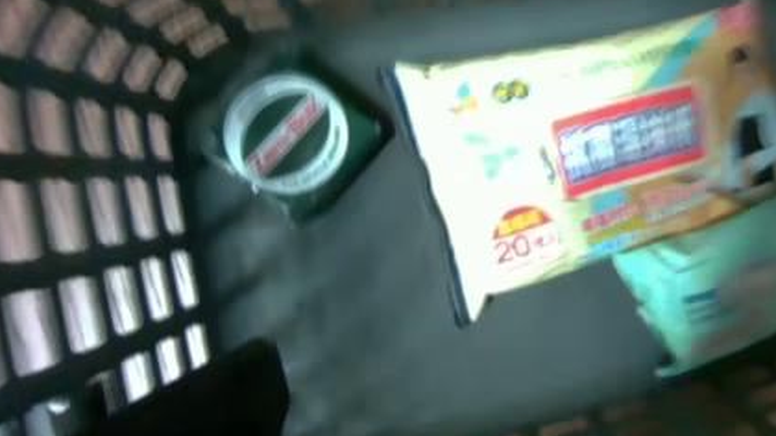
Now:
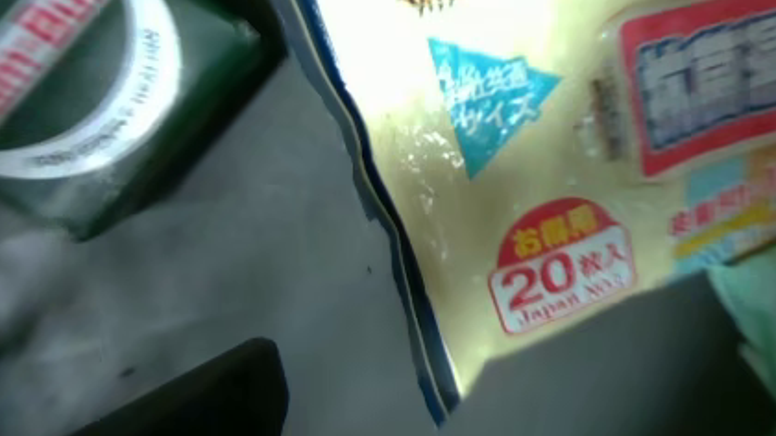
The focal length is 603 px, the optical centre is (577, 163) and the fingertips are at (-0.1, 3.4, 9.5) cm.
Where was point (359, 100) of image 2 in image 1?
[429, 154]
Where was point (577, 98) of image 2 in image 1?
[530, 157]
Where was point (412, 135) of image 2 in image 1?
[450, 173]
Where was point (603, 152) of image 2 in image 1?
[545, 184]
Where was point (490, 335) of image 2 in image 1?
[488, 279]
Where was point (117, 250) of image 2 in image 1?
[303, 238]
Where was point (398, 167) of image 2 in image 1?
[445, 184]
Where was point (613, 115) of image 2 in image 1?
[549, 166]
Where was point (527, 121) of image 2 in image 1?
[506, 167]
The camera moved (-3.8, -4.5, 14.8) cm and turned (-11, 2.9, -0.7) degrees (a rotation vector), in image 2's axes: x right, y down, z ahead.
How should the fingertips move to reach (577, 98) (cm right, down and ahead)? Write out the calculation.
In image 1: (530, 157)
Lens distortion: small
With the camera's turn undone = (530, 157) rotated by (11, -2.9, 0.7) degrees = (499, 38)
Shift in x = 499 - 577 = -78 px
Pixels from centre = 499 - 577 = -78 px
Depth = (focal length · move right - pixels from centre · move ahead) / shift = (603 · (-3.8) - (-78) · 14.8) / (-78) = (-2291.4 - (-1154.4)) / (-78) = -1137 / (-78) = 14.6 cm
Right of the camera = (x - centre x) · depth / focal length = (577 - 577) · 14.6 / 603 = 0.0 cm
Down from the camera = (y - centre y) · depth / focal length = (98 - 163) · 14.6 / 603 = -1.6 cm
From the fingertips = (right, down, depth) - fingertips = (0.0, -1.6, 14.6) - (-0.1, 3.4, 9.5) = (0.1, -5.0, 5.1) cm
Would closing now pinch that exact spot? no
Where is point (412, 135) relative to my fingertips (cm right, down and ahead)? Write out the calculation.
In image 1: (450, 173)
Lens distortion: small
With the camera's turn undone = (450, 173) rotated by (11, -2.9, 0.7) degrees = (416, 54)
Shift in y = 54 - 135 = -81 px
Pixels from centre = 54 - 163 = -109 px
Depth = (focal length · move down - pixels from centre · move ahead) / shift = (603 · (-4.5) - (-109) · 14.8) / (-81) = (-2713.5 - (-1613.2)) / (-81) = -1100.3 / (-81) = 13.6 cm
Right of the camera = (x - centre x) · depth / focal length = (412 - 577) · 13.6 / 603 = -3.7 cm
Down from the camera = (y - centre y) · depth / focal length = (135 - 163) · 13.6 / 603 = -0.6 cm
From the fingertips = (right, down, depth) - fingertips = (-3.7, -0.6, 13.6) - (-0.1, 3.4, 9.5) = (-3.6, -4.0, 4.1) cm
Would closing now pinch that exact spot? no
